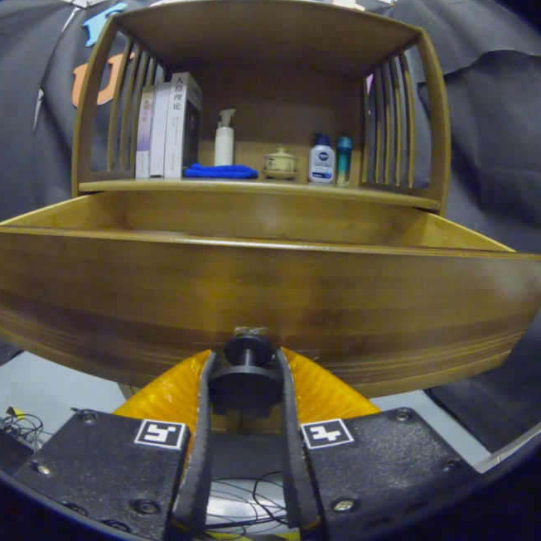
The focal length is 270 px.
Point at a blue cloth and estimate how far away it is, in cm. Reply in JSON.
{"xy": [220, 171], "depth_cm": 51.5}
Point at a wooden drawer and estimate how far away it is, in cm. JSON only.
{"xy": [255, 301], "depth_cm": 13.5}
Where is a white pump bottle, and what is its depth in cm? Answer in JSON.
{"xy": [224, 137], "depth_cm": 58.1}
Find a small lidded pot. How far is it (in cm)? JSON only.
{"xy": [281, 163], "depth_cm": 56.7}
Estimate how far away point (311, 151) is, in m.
0.598
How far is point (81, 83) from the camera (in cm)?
76.6
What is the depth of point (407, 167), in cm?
39.1
